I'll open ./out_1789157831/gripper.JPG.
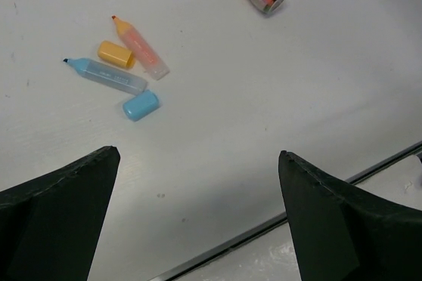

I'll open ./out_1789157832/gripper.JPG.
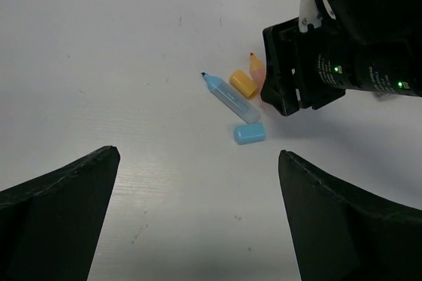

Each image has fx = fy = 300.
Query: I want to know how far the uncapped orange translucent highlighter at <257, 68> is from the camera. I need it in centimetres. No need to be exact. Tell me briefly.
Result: 44 centimetres, roughly.
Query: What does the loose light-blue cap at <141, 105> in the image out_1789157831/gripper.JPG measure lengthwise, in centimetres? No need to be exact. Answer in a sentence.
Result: My estimate is 4 centimetres.
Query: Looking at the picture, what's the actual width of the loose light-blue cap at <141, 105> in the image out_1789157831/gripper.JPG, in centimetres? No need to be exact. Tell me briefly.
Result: Close to 3 centimetres.
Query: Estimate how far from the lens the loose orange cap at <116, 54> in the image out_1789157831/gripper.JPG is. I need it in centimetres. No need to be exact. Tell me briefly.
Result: Somewhere near 37 centimetres.
